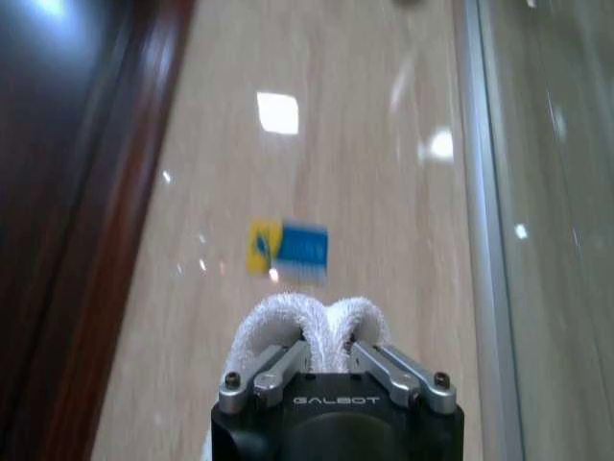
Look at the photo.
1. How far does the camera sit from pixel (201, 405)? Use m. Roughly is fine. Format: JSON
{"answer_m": 0.39}
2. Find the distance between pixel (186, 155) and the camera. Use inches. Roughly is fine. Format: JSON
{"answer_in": 19}
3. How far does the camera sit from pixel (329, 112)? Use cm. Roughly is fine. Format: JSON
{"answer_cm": 51}
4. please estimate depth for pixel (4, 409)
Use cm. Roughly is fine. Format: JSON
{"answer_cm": 44}
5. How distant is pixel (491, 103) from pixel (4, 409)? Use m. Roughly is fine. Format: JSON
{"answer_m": 0.81}
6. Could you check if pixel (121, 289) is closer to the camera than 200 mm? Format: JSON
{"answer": false}
